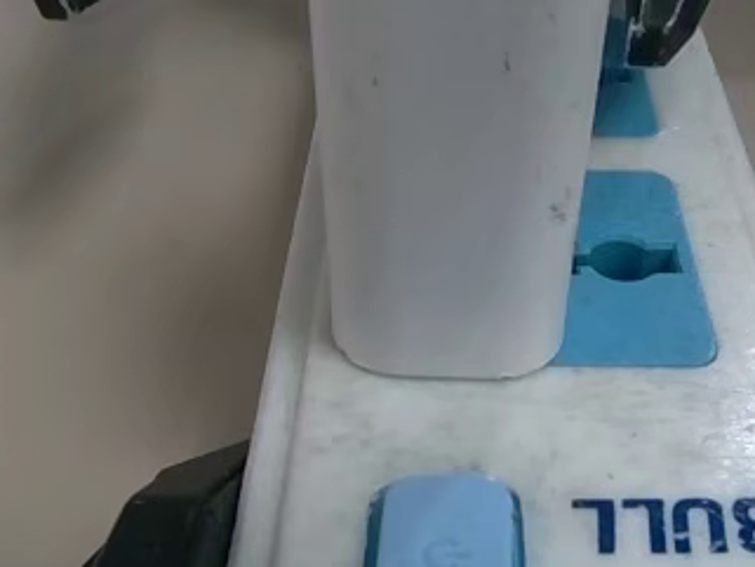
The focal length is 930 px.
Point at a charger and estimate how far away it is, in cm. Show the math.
Position in the image: (459, 83)
Edge pixels: (316, 103), (593, 103)
Span in pixels = 593 − 316 = 277 px
Actual span ≈ 2.3 cm
Depth = focal length × actual span ÷ span in pixels = 930 × 2.3 ÷ 277 = 7.7 cm
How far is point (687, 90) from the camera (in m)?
0.129
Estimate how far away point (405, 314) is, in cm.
8.6
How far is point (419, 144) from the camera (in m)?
0.075
